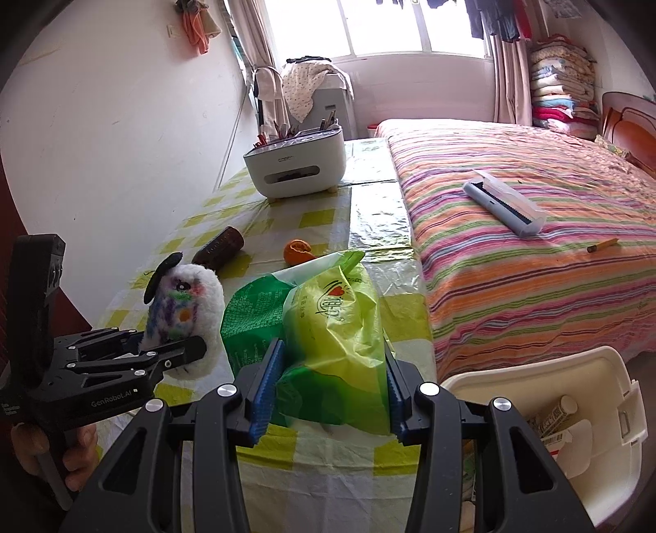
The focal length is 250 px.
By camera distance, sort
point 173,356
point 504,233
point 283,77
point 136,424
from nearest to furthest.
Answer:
point 136,424 → point 173,356 → point 504,233 → point 283,77

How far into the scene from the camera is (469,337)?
10.65 inches

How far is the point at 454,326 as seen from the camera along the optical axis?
0.829ft

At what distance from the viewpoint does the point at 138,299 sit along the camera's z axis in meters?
0.357

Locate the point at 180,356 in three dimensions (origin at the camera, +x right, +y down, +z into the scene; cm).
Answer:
(-10.1, 5.3, 14.6)

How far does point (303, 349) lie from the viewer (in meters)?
0.104

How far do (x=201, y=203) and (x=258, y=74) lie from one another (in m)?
1.230

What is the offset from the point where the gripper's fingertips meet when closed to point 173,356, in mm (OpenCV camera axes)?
(-104, 16, 11)

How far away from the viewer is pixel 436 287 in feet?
0.907

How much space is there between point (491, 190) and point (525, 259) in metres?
0.142

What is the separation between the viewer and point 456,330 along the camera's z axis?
0.838ft

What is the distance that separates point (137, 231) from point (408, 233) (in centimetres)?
80.6

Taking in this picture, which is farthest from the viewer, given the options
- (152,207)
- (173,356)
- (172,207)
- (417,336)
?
(172,207)

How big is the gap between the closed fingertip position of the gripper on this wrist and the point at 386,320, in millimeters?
114

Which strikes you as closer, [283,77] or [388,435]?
[388,435]

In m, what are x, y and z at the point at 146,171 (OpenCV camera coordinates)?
(-0.637, -0.375, 0.654)

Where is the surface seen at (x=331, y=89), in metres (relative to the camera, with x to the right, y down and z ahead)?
(0.027, -1.519, 1.611)

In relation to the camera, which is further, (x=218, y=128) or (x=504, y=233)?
(x=218, y=128)

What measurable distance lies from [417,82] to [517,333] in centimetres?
266.1

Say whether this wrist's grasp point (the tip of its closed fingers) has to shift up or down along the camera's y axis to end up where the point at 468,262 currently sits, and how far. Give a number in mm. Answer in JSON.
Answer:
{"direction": "up", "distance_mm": 56}

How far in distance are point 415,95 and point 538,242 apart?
2540 millimetres

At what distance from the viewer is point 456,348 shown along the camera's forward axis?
27.4 centimetres

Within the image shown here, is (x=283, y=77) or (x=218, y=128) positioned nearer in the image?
(x=218, y=128)

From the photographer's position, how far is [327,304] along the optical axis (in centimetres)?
11.8

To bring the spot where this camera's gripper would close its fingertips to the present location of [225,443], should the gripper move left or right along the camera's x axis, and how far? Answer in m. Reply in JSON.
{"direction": "left", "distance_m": 0.028}

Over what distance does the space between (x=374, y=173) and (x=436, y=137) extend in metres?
0.430

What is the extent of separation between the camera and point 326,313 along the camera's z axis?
113mm
